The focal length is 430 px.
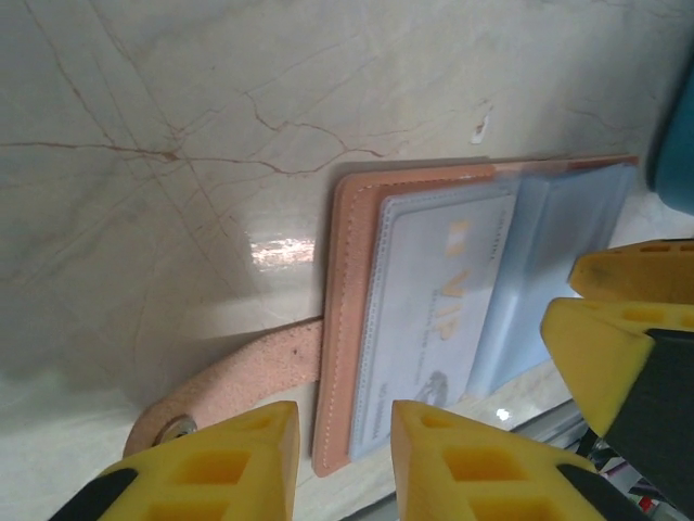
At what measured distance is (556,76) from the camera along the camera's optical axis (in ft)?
0.446

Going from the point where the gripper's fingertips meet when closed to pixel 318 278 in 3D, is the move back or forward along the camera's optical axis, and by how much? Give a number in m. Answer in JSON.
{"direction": "forward", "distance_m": 0.022}

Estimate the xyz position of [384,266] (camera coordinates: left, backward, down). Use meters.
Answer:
(-0.012, -0.117, 0.001)

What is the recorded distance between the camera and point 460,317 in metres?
0.150

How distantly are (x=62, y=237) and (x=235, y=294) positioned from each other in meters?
0.038

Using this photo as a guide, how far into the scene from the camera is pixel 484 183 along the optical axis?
13.0 centimetres

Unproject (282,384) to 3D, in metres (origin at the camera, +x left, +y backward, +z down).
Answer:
(0.017, -0.123, 0.035)

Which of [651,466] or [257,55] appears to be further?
[651,466]

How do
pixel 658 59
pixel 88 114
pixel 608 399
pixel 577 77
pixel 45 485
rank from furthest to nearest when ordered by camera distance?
1. pixel 658 59
2. pixel 577 77
3. pixel 608 399
4. pixel 45 485
5. pixel 88 114

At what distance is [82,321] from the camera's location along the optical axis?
0.084 metres

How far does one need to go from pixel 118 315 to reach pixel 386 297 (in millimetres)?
69

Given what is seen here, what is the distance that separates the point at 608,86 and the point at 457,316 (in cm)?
10.2

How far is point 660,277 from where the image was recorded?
0.164m

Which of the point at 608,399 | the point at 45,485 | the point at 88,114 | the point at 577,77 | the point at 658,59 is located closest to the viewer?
the point at 88,114

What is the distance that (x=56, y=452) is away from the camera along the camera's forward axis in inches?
3.66

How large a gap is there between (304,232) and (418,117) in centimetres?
4.2

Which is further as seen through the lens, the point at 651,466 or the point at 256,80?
the point at 651,466

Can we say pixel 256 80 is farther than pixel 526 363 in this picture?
No

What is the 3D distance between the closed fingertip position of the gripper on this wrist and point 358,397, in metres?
0.043

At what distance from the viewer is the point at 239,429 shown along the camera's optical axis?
2.99 inches

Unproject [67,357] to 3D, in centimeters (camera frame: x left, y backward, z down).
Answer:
(5.5, -8.6, 1.9)

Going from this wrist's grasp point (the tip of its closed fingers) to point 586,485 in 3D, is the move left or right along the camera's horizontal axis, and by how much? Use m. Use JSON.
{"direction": "right", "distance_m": 0.033}

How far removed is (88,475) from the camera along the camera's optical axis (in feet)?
0.329

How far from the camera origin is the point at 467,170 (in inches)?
5.03

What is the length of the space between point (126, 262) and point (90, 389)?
31mm

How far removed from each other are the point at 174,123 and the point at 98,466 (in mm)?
82

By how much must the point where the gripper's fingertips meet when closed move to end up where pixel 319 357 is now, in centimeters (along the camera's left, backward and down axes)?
(0.7, -3.4, -0.7)
